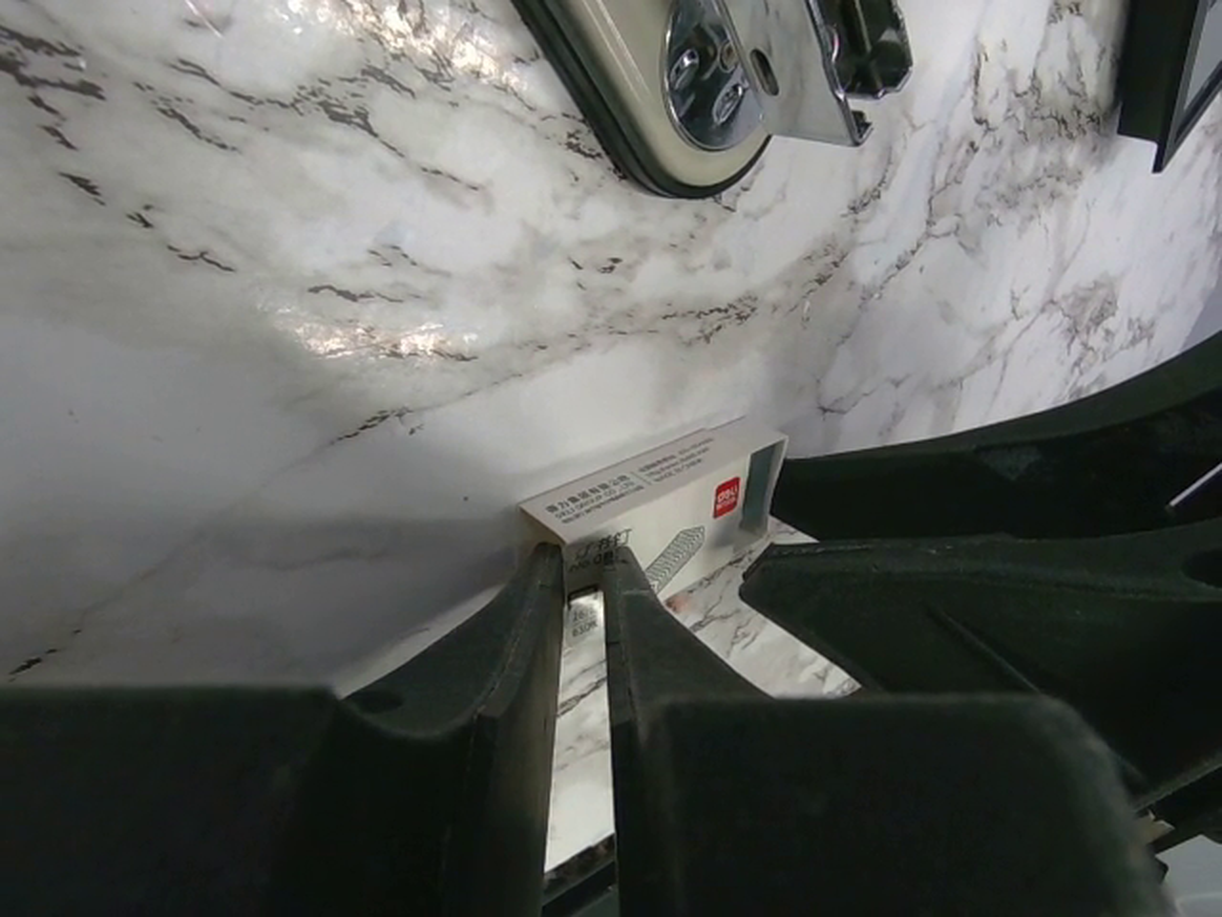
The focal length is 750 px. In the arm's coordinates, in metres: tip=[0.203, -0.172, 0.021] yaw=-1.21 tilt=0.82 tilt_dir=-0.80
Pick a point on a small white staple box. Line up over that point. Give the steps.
Small white staple box: at (690, 501)
Spot straight below the gripper: (584, 562)
Offset right in the picture ~ 0.026 m
Offset up in the picture ~ 0.004 m
Picture right, in the arm's axes = (cos(yaw), sin(yaw)) = (cos(-1.21), sin(-1.21)) = (0.353, -0.936)
Picture up, in the arm's axes = (-sin(yaw), cos(yaw)) = (0.936, 0.353)
Move = offset right * picture right + offset up * picture up = 0.026 * (0.353, -0.936) + 0.004 * (0.936, 0.353) = (0.013, -0.023) m
Target = tip + move = (0.203, -0.172) + (0.013, -0.023) = (0.216, -0.195) m
Length of the move = sqrt(0.013**2 + (-0.023)**2) = 0.026 m
Lined up to begin with (within 0.02 m)? 0.026 >= 0.02, so no
